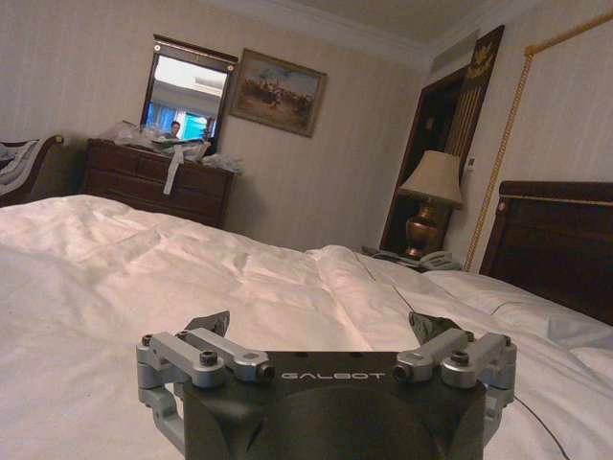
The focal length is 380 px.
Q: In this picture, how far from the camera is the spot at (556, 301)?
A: The distance between the lens and the spot at (556, 301) is 1.60 m.
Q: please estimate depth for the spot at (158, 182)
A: The distance from the camera to the spot at (158, 182) is 3.09 m.
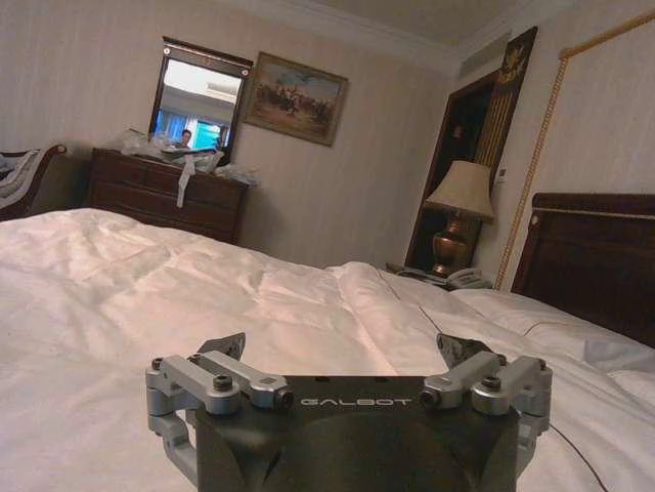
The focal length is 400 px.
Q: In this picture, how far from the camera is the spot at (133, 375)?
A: The distance between the lens and the spot at (133, 375) is 0.54 m.
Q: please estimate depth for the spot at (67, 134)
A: The distance from the camera to the spot at (67, 134) is 3.40 m.
